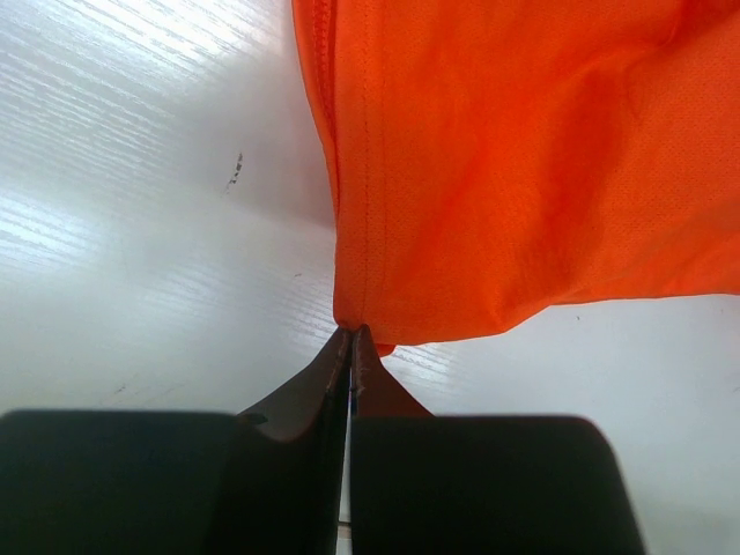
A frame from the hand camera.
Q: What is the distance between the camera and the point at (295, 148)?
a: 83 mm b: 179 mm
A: b
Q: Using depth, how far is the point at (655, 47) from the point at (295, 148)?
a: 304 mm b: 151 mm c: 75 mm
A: b
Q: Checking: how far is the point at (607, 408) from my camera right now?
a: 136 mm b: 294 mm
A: b
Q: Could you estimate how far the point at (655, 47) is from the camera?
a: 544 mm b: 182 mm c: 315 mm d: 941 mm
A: b
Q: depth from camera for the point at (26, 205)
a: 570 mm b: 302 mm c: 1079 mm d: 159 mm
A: d
